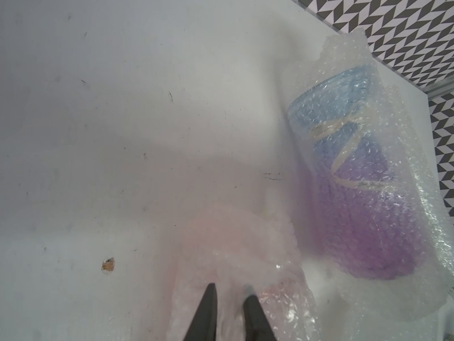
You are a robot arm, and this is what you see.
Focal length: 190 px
How far left or right should I steer the arm to line up with the bubble wrap at pixel (x=386, y=232)? Report lengths in meters.
0.187 right
How far is it, along the gripper's heading, from the fingertips to the bubble wrap at pixel (x=386, y=232)? Report lengths in meters. Just the number.
0.094
